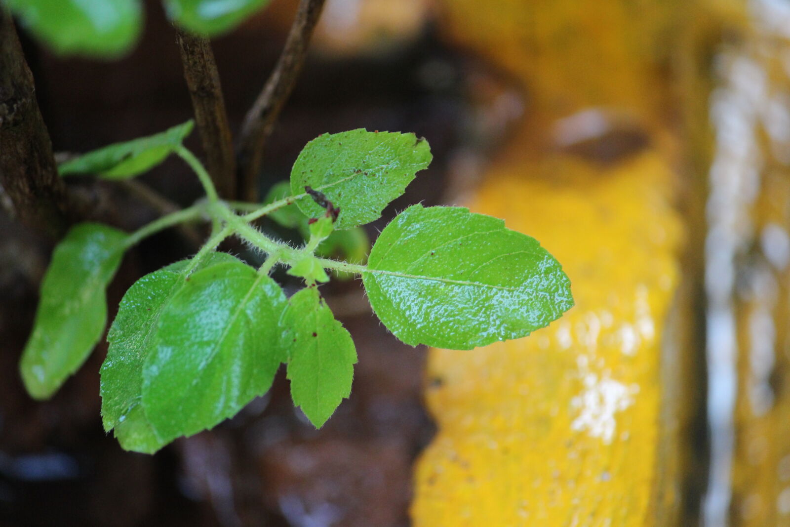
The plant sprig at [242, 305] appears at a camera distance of 0.10 meters.
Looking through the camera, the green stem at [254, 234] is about 0.11 meters away.
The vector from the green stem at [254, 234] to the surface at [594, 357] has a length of 0.08 meters.
